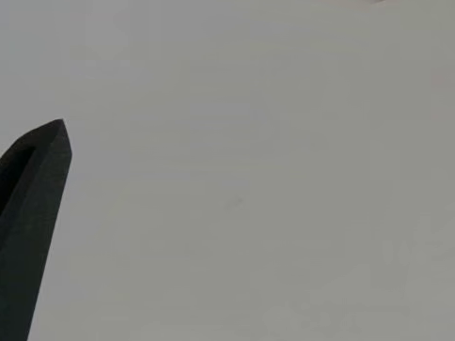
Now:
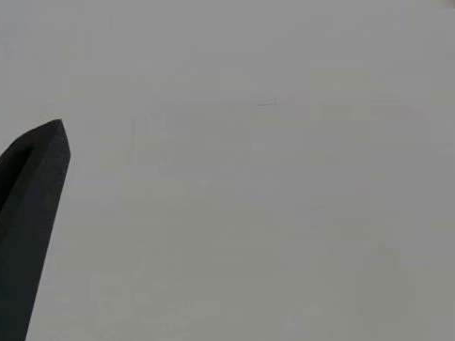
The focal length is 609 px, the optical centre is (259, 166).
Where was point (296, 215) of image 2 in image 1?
[290, 327]
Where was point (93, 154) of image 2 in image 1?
[98, 313]
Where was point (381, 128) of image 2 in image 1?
[339, 193]
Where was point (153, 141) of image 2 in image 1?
[144, 280]
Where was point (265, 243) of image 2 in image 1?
out of view
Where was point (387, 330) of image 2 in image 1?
out of view
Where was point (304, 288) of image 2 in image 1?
out of view
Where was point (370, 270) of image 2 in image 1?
out of view
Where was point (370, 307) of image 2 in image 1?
out of view
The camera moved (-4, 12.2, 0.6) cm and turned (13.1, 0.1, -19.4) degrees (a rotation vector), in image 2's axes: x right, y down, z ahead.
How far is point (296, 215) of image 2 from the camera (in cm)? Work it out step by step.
Match in image 1: (290, 327)
Lens distortion: small
Without the rotation = (290, 327) rotated by (-13.1, -0.1, 19.4) degrees = (206, 487)
Shift in y = 487 - 215 = 272 px
Pixels from centre = 487 - 166 = 321 px
Depth = (focal length * move down - pixels from centre * move ahead) / shift = (609 * 12.2 - 321 * 0.6) / 272 = (7429.8 - 192.6) / 272 = 7237.2 / 272 = 26.6 cm
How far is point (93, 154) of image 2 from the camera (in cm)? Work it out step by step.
Match in image 1: (98, 313)
Lens distortion: small
Without the rotation = (98, 313) rotated by (-13.1, -0.1, 19.4) degrees = (18, 399)
Shift in y = 399 - 154 = 245 px
Pixels from centre = 399 - 166 = 233 px
Depth = (focal length * move down - pixels from centre * move ahead) / shift = (609 * 12.2 - 233 * 0.6) / 245 = (7429.8 - 139.8) / 245 = 7290 / 245 = 29.8 cm
